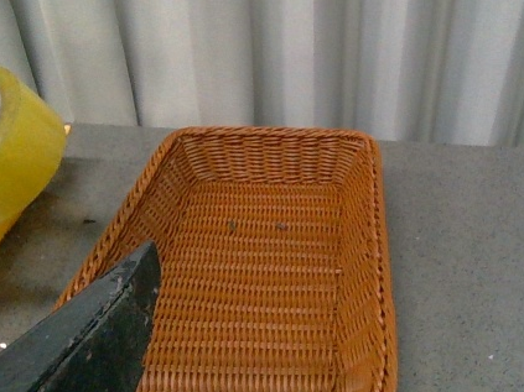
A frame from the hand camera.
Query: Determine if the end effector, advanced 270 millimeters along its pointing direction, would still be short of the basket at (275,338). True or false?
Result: false
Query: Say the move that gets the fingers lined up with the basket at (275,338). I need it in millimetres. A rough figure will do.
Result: left 38 millimeters, down 263 millimeters
